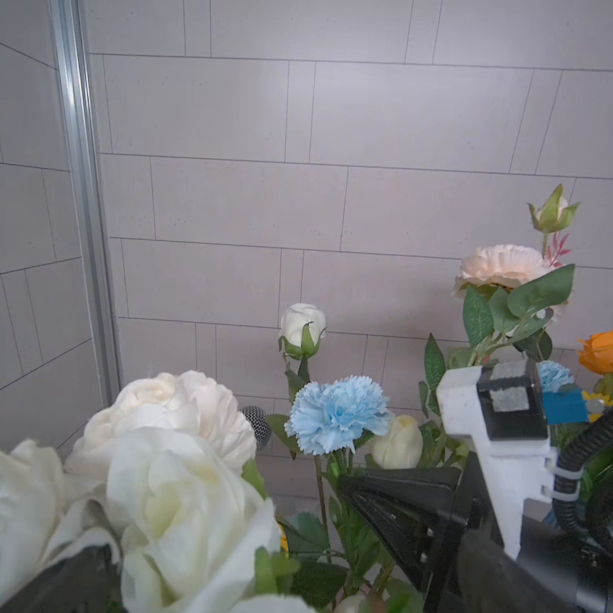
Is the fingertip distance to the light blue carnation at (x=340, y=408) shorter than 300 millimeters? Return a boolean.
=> true
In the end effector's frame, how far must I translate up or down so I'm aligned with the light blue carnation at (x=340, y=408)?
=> down 69 millimeters
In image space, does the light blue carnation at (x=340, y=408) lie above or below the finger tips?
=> above
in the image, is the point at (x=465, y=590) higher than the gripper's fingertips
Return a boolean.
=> false
